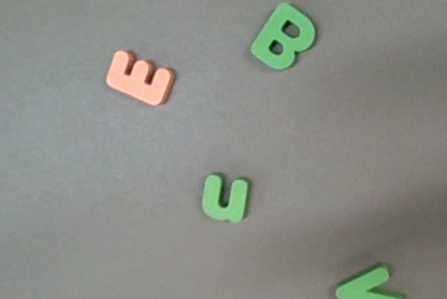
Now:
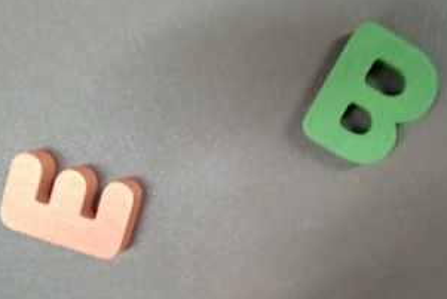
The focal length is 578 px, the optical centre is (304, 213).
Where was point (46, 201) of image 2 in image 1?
[129, 74]
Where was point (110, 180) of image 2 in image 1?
[159, 67]
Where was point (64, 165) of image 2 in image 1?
[138, 58]
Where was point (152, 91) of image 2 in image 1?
[182, 27]
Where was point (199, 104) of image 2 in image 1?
[204, 35]
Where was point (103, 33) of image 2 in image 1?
out of view
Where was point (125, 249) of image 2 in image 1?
[164, 102]
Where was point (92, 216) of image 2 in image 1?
[149, 83]
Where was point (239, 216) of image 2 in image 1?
[219, 91]
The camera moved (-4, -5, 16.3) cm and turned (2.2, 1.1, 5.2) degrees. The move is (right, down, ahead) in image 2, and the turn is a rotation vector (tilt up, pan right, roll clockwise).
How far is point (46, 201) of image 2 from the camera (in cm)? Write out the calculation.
In image 1: (129, 74)
Lens distortion: small
Corrected for the turn = (129, 74) rotated by (-2.2, -1.1, -5.2) degrees = (107, 113)
Parallax in y = 113 - 201 = -88 px
Pixels from centre = 113 - 213 = -100 px
Depth = (focal length * move down - pixels from centre * move ahead) / parallax = (578 * (-5) - (-100) * 16.3) / (-88) = (-2890 - (-1630)) / (-88) = -1260 / (-88) = 14.3 cm
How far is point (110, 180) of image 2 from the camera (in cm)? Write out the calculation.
In image 1: (159, 67)
Lens distortion: small
Corrected for the turn = (159, 67) rotated by (-2.2, -1.1, -5.2) degrees = (137, 104)
Parallax in y = 104 - 180 = -76 px
Pixels from centre = 104 - 213 = -109 px
Depth = (focal length * move down - pixels from centre * move ahead) / parallax = (578 * (-5) - (-109) * 16.3) / (-76) = (-2890 - (-1776.7)) / (-76) = -1113.3 / (-76) = 14.6 cm
